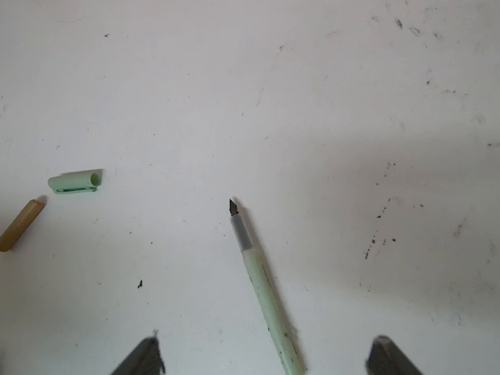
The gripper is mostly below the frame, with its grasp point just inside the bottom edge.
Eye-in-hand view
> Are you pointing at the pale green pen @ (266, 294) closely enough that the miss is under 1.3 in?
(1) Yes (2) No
(2) No
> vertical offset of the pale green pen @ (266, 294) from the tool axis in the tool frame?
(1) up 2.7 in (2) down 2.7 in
(2) down 2.7 in
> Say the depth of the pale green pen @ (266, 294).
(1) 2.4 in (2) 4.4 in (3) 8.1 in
(3) 8.1 in
